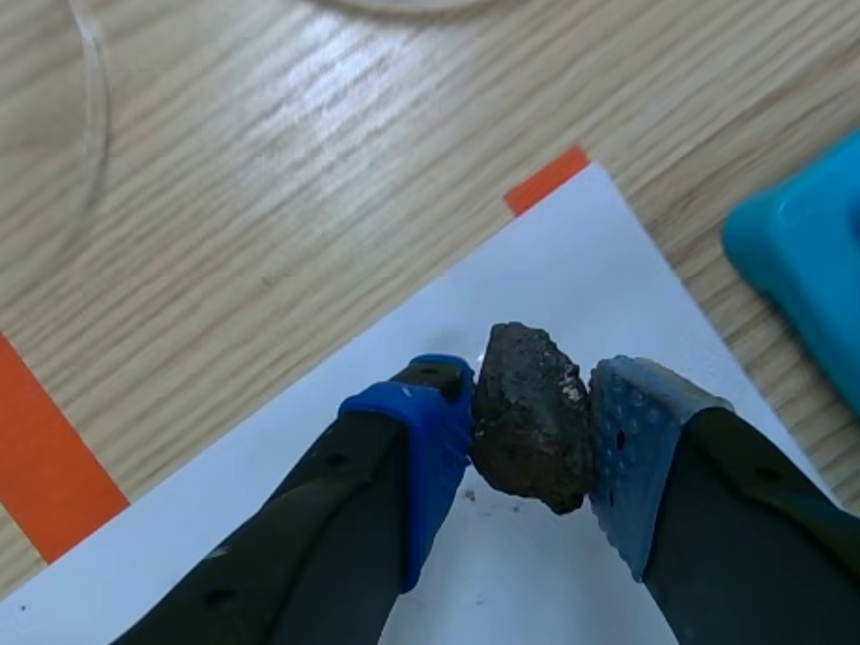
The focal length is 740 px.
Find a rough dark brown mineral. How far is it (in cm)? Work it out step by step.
Location: (530, 395)
Edge pixels: (533, 329), (533, 498)
Size in the image = 498 - 329 = 169 px
Actual size ~ 3.4 cm
Distance = focal length * actual size / size in the image = 740 * 3.4 / 169 = 14.9 cm
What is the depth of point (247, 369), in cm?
14.7
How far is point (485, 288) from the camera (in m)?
0.149
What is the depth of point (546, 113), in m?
0.151
